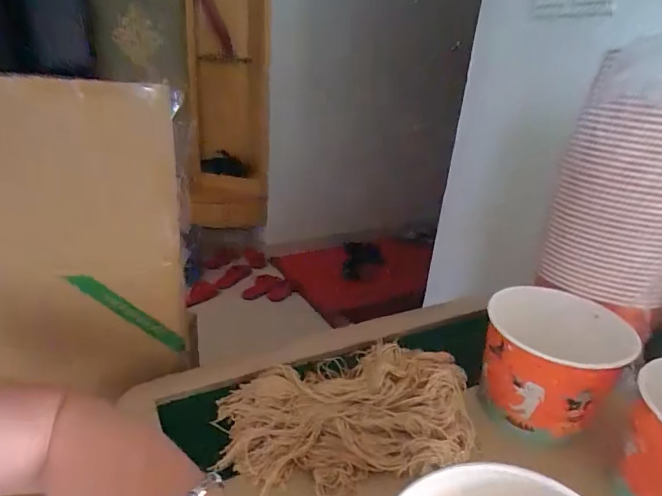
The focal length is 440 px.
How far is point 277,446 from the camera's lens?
0.47 meters

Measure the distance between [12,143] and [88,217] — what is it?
0.392 ft

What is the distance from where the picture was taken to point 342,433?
47.4 cm

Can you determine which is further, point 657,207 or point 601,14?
point 601,14

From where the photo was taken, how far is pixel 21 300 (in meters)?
0.59

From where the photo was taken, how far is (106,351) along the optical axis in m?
0.65

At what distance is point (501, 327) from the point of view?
0.51 metres

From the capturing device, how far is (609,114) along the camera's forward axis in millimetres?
517

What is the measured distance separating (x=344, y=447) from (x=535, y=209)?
724 millimetres

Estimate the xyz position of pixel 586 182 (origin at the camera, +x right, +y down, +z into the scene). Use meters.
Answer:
(0.319, -0.082, 0.567)

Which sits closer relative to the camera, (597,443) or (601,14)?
(597,443)

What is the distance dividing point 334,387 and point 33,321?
17.48 inches

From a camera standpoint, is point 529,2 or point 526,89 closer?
point 529,2

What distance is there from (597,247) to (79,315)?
72.1 centimetres

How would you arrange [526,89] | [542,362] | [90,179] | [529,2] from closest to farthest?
[542,362] < [90,179] < [529,2] < [526,89]

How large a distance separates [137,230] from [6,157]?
0.17 metres

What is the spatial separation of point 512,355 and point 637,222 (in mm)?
235

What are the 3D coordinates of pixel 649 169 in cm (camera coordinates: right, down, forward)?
(36.5, -9.0, 52.5)

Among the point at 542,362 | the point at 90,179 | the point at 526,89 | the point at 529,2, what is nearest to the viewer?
the point at 542,362

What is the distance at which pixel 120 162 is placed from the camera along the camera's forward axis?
1.702 feet

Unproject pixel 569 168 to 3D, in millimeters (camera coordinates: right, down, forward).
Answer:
(300, -100, 570)

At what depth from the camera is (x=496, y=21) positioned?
0.86 m

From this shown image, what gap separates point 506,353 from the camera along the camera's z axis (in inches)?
20.12
